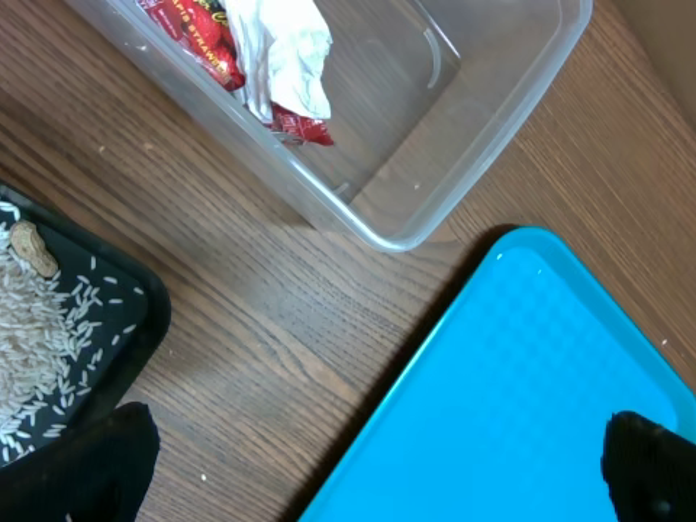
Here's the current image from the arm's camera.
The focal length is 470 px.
Question: Vertical misalignment, gripper frame, to the teal tray at 474,448: how much and which way?
A) 19.8 cm down
B) 19.8 cm up
Answer: A) 19.8 cm down

Question: In this wrist-cam shot, is the teal tray at 474,448 on the left or the right side of the fingers?
A) right
B) left
Answer: A) right

Question: Estimate how much forward motion is left before the fingertips draw level with the teal tray at 474,448.
A) 8.2 cm
B) 3.8 cm
C) 37.2 cm
D) 17.4 cm
Answer: D) 17.4 cm

